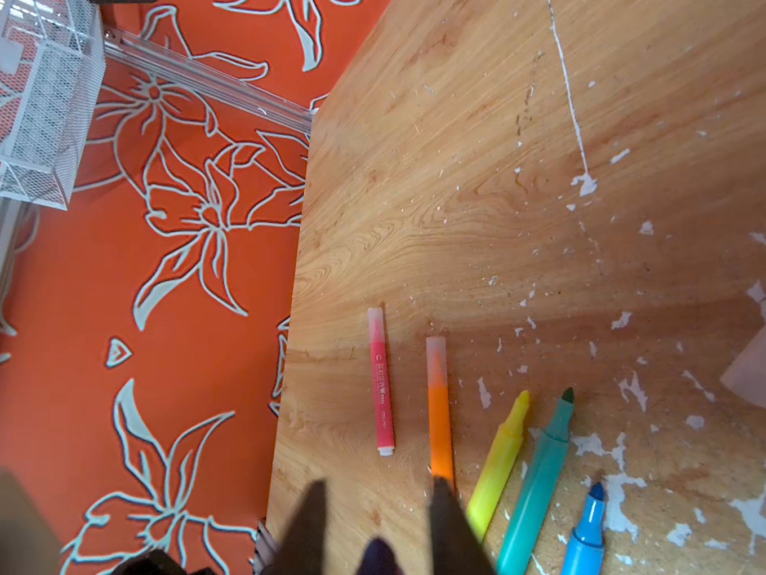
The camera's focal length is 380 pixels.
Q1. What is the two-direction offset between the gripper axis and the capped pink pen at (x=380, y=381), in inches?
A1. left: 0.1 and down: 6.1

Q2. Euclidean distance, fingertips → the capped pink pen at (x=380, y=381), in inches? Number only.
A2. 10.8

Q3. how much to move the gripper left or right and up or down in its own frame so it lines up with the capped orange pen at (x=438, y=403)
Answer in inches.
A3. right: 1.6 and down: 4.6

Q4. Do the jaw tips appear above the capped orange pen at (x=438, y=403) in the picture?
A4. no

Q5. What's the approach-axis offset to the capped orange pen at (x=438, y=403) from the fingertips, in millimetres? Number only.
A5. 157

